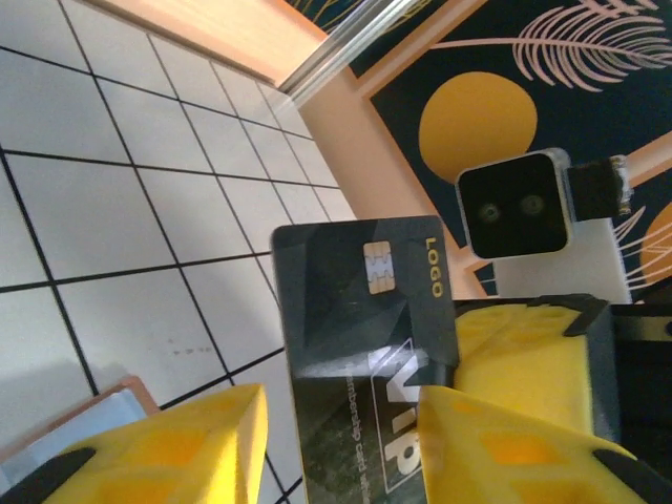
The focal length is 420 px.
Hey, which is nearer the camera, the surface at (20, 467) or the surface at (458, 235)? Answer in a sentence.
In the depth comparison of the surface at (20, 467) and the surface at (458, 235), the closer one is the surface at (20, 467).
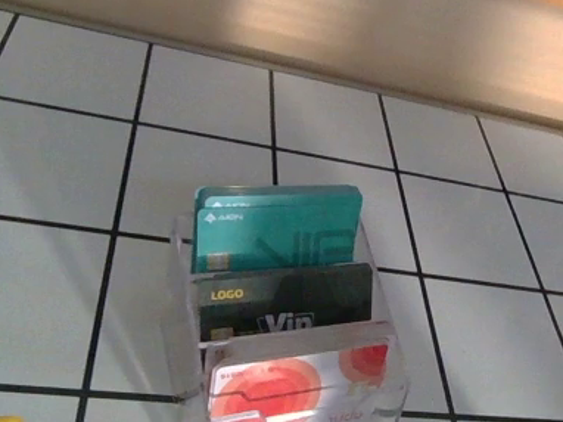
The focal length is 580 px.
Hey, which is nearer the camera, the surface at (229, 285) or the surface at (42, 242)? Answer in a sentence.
In the depth comparison of the surface at (229, 285) and the surface at (42, 242), the closer one is the surface at (229, 285).
